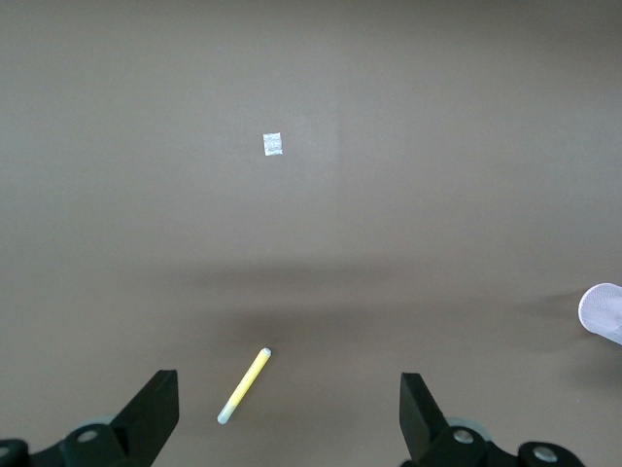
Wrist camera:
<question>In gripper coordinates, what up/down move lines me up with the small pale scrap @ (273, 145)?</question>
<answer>15.8 cm up</answer>
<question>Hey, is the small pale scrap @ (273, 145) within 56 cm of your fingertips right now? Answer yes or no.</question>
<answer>yes</answer>
